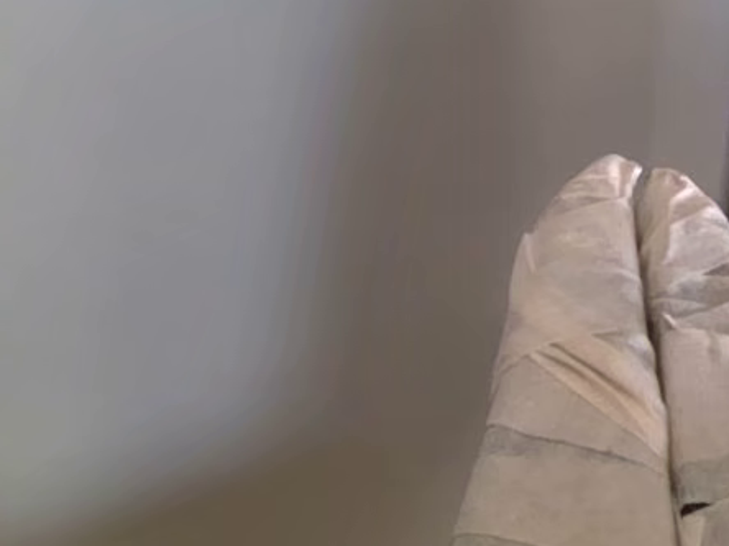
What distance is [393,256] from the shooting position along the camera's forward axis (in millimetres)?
434

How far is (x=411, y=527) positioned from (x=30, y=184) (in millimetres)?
314

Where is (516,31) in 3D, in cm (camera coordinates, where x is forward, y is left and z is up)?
(39.4, -5.7, 9.0)

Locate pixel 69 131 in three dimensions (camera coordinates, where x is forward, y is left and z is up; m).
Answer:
(0.333, 0.085, 0.042)

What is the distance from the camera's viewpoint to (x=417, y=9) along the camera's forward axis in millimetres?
366

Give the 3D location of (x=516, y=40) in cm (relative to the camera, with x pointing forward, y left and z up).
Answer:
(39.7, -5.8, 8.7)

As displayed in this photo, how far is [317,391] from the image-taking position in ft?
1.52

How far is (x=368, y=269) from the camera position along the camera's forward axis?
17.05 inches

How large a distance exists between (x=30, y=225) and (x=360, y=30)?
120 millimetres

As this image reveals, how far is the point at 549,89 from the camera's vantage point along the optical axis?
42.0 cm

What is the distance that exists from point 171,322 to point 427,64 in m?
0.13

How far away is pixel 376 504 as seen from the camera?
54.5 cm

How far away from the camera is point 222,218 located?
1.246 ft

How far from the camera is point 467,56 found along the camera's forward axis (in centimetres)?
39.1

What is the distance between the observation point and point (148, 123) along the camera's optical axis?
1.126ft

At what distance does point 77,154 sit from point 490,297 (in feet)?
0.68
